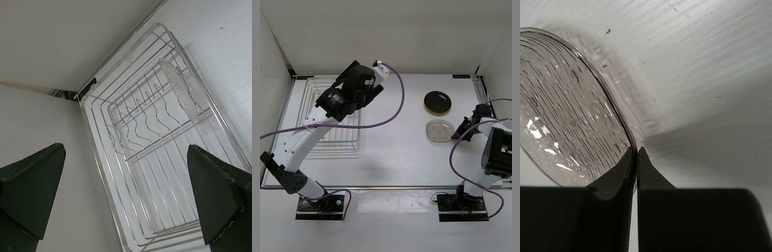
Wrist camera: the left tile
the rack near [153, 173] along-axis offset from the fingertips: 7 inches
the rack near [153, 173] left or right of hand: right
